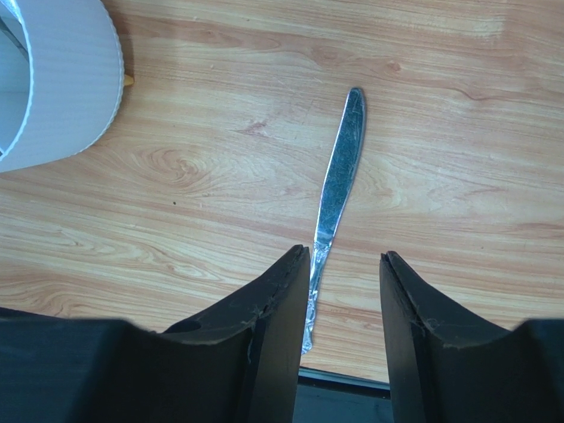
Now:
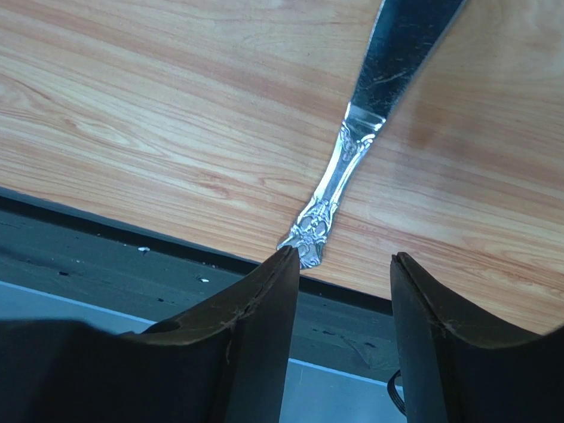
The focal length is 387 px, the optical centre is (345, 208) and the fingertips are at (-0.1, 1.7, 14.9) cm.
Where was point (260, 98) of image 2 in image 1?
[275, 236]
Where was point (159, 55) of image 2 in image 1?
[229, 222]
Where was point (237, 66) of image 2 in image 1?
[265, 221]
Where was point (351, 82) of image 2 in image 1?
[315, 221]
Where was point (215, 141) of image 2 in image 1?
[250, 265]
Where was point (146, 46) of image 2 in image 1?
[223, 218]
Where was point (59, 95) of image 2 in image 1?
[171, 251]
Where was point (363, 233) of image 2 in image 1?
[335, 315]
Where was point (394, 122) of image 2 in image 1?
[337, 237]
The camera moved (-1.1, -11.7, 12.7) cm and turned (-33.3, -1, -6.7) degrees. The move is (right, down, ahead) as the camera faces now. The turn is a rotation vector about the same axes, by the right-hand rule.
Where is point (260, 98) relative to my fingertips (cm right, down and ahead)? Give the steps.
Match in image 1: (275, 236)
Lens distortion: small
Corrected for the turn = (275, 236) rotated by (33.3, 1, 6.7) degrees = (284, -17)
Shift in y = -17 - 98 = -115 px
Pixels from centre = -17 - 208 = -225 px
Depth = (focal length * move down - pixels from centre * move ahead) / shift = (387 * (-11.7) - (-225) * 12.7) / (-115) = (-4527.9 - (-2857.5)) / (-115) = -1670.4 / (-115) = 14.5 cm
Right of the camera = (x - centre x) * depth / focal length = (260 - 345) * 14.5 / 387 = -3.2 cm
Down from the camera = (y - centre y) * depth / focal length = (98 - 208) * 14.5 / 387 = -4.1 cm
From the fingertips = (right, down, depth) - fingertips = (-3.2, -4.1, 14.5) - (-0.1, 1.7, 14.9) = (-3.1, -5.8, -0.4) cm
Is that point where the fingertips would close? no
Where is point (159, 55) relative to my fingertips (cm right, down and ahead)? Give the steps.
Match in image 1: (229, 222)
Lens distortion: small
Corrected for the turn = (229, 222) rotated by (33.3, 1, 6.7) degrees = (230, -43)
Shift in y = -43 - 55 = -98 px
Pixels from centre = -43 - 208 = -251 px
Depth = (focal length * move down - pixels from centre * move ahead) / shift = (387 * (-11.7) - (-251) * 12.7) / (-98) = (-4527.9 - (-3187.7)) / (-98) = -1340.2 / (-98) = 13.7 cm
Right of the camera = (x - centre x) * depth / focal length = (159 - 345) * 13.7 / 387 = -6.6 cm
Down from the camera = (y - centre y) * depth / focal length = (55 - 208) * 13.7 / 387 = -5.4 cm
From the fingertips = (right, down, depth) - fingertips = (-6.6, -5.4, 13.7) - (-0.1, 1.7, 14.9) = (-6.5, -7.1, -1.2) cm
Is that point where the fingertips would close? no
